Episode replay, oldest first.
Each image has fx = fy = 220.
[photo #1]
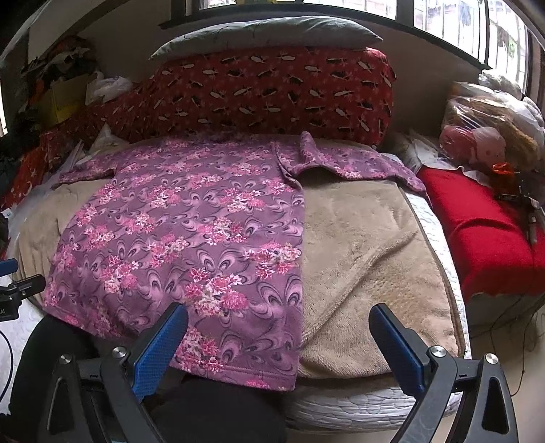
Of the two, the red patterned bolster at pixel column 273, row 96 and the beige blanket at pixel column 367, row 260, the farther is the red patterned bolster.
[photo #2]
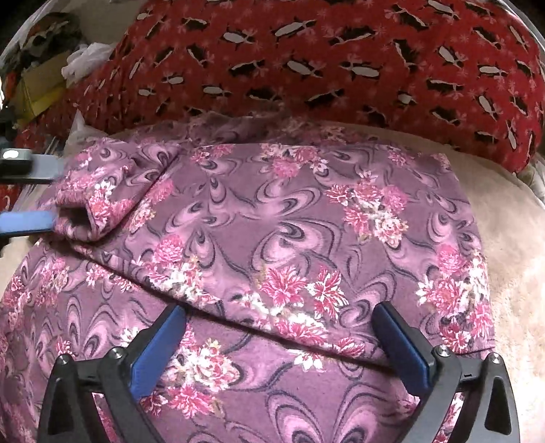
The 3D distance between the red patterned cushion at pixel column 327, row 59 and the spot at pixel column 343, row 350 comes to 322mm.
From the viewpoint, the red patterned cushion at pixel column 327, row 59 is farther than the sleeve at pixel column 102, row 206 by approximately 116mm.
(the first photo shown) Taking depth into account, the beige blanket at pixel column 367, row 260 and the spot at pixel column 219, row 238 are 200mm apart.
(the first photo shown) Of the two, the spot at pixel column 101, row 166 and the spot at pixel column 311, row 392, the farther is the spot at pixel column 101, row 166.
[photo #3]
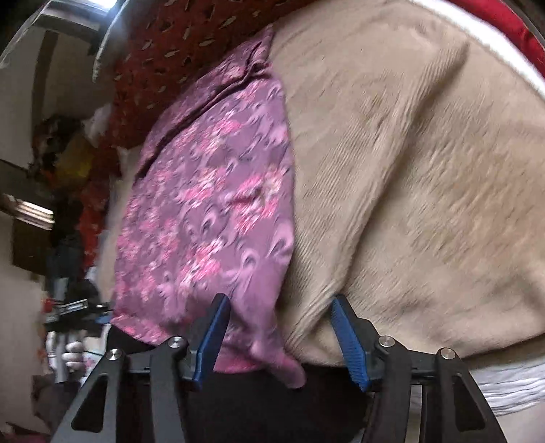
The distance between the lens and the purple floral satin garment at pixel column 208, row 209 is 206mm.
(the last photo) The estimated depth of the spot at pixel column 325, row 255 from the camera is 122mm.
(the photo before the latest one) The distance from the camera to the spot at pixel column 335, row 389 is 72mm.
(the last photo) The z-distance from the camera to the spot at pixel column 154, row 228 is 291mm.
